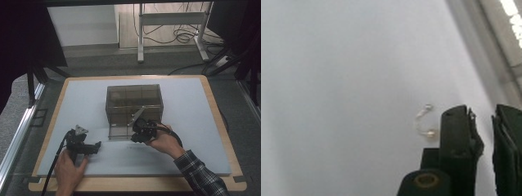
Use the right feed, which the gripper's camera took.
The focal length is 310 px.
Operator: In this picture, how far from the camera is the surface at (x=368, y=7)? Reply in plain English.
Robot: Maybe 6.7 inches.
Operator: In this picture, how far from the camera is the surface at (x=381, y=23)? Reply in plain English.
Robot: Maybe 6.5 inches.
Operator: In this picture, how far from the camera is the surface at (x=278, y=69)? Reply in plain English.
Robot: Maybe 6.9 inches.
Operator: In this picture, how far from the camera is the surface at (x=515, y=126)? Reply in plain English.
Robot: Maybe 3.1 inches.
Operator: In this picture, how far from the camera is the surface at (x=350, y=162)? Reply in plain English.
Robot: Maybe 6.0 inches.
Operator: In this picture, how far from the camera is the surface at (x=306, y=113)? Reply in plain English.
Robot: Maybe 6.5 inches.
